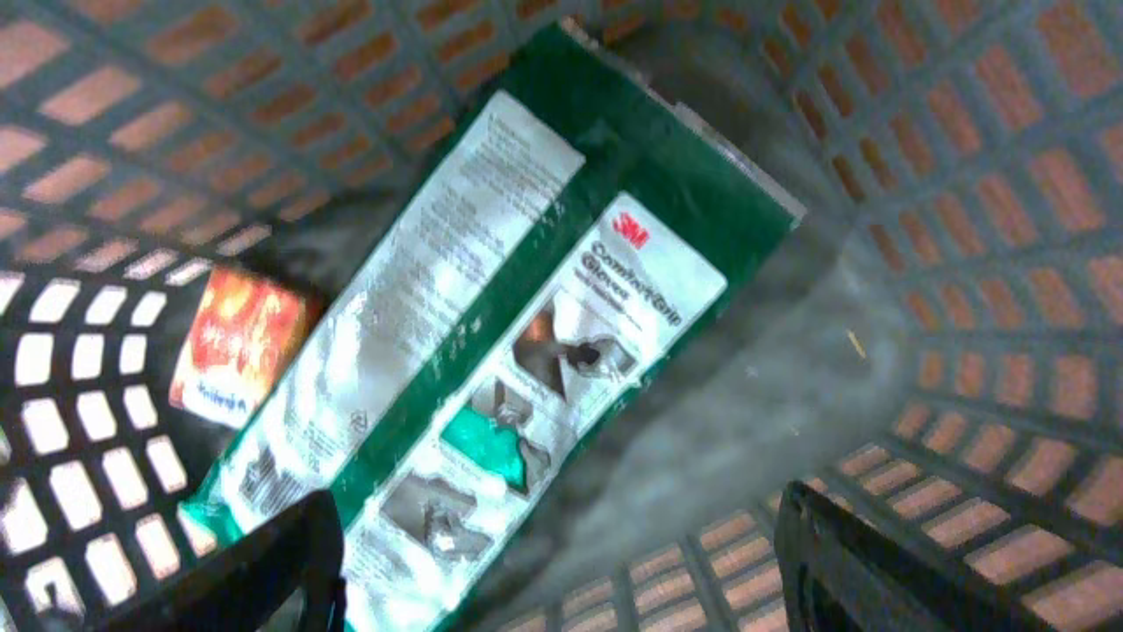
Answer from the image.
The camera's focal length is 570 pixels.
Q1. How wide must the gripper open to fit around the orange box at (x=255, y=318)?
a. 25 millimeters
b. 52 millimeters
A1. b

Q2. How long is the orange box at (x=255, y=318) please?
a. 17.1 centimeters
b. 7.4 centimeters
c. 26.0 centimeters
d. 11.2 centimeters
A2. b

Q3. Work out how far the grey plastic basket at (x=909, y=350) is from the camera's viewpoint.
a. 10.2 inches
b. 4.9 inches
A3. a

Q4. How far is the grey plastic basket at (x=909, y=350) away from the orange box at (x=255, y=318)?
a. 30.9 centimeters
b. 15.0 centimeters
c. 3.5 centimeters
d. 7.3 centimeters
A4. a

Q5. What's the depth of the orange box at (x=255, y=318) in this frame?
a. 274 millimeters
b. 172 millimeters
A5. a

